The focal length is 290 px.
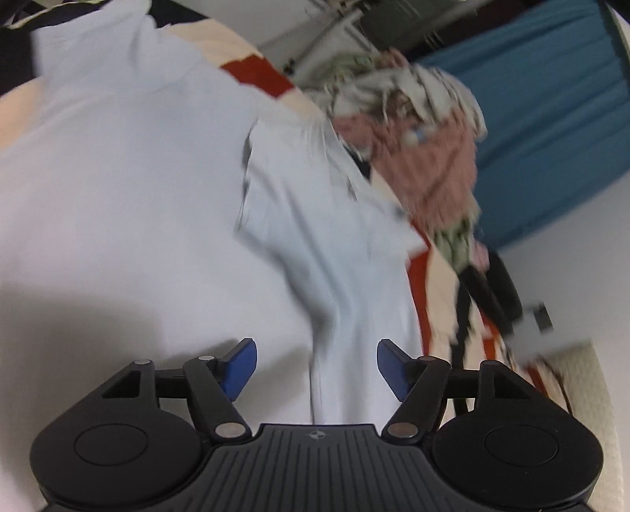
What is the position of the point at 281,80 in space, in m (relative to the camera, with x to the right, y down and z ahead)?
(-0.057, -0.298, 0.377)

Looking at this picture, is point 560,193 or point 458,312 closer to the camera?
point 458,312

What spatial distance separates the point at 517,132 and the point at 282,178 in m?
1.666

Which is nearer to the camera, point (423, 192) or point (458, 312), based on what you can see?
point (458, 312)

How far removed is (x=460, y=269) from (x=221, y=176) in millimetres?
1213

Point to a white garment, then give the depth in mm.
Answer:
[157, 196], 158 mm

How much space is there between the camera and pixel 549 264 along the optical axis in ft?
4.868

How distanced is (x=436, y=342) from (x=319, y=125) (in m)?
0.393

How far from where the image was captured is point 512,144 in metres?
1.291

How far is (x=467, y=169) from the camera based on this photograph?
101.3 cm

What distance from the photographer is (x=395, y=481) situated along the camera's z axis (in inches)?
1.77

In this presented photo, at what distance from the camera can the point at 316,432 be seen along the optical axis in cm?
6.0

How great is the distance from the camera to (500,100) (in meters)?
1.128

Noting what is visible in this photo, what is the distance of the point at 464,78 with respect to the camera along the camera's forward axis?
108.7 cm

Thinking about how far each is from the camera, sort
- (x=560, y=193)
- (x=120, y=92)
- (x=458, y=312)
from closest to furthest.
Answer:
(x=120, y=92), (x=458, y=312), (x=560, y=193)

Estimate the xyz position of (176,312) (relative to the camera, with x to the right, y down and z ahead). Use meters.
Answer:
(-0.079, 0.021, 0.149)

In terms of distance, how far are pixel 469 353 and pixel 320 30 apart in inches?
50.90

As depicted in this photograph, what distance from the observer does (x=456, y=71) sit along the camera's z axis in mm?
1064
